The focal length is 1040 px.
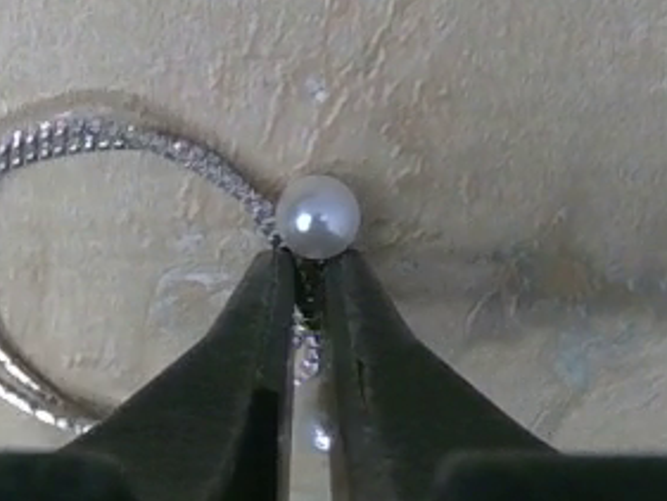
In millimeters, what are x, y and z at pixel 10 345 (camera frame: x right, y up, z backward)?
(-51, -15, -165)

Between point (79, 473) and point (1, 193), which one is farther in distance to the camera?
point (1, 193)

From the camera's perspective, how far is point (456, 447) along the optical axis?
0.267ft

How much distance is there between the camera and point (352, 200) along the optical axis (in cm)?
14.6

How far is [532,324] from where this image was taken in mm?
155

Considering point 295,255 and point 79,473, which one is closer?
point 79,473

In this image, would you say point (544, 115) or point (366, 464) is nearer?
point (366, 464)

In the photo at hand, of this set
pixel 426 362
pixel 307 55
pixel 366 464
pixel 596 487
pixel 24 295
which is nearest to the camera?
pixel 596 487

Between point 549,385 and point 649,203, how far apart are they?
0.111 ft

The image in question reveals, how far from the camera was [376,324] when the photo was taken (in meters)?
0.11

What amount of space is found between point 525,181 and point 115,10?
6.1cm

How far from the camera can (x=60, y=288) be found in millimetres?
159

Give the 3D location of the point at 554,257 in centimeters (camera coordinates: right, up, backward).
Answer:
(3.2, -0.1, -14.9)

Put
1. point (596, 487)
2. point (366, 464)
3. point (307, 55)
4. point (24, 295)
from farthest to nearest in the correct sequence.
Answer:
point (24, 295) > point (307, 55) > point (366, 464) > point (596, 487)

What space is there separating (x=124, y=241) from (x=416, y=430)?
0.265 feet

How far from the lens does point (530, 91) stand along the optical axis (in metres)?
0.14

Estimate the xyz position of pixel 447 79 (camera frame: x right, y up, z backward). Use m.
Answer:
(0.015, 0.023, -0.137)

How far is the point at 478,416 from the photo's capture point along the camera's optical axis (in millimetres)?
88

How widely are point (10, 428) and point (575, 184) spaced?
0.10 meters

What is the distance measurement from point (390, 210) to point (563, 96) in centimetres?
2.9

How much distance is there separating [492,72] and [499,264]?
0.03 m

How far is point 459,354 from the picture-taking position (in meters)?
0.16

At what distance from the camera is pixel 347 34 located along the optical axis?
13.4cm
